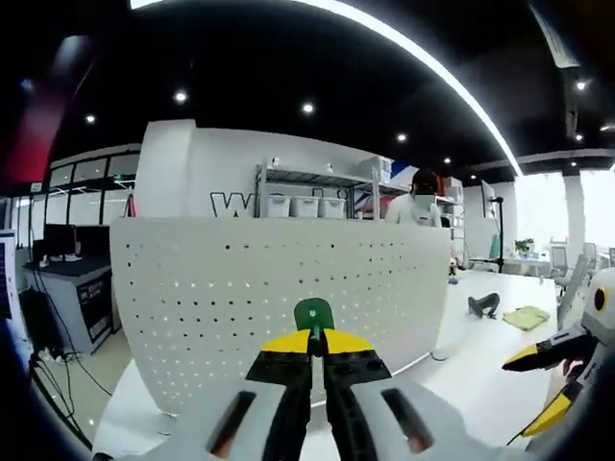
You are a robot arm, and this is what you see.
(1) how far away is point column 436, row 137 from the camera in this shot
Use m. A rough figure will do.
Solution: Around 3.00 metres.
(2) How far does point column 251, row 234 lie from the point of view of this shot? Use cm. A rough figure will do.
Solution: Around 26 centimetres.
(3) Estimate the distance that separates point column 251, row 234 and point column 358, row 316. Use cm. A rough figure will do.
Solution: Around 23 centimetres.
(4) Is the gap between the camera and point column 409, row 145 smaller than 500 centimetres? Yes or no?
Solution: Yes.
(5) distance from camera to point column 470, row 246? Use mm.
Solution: Around 4001 millimetres.
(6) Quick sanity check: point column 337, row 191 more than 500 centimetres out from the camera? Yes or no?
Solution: No.
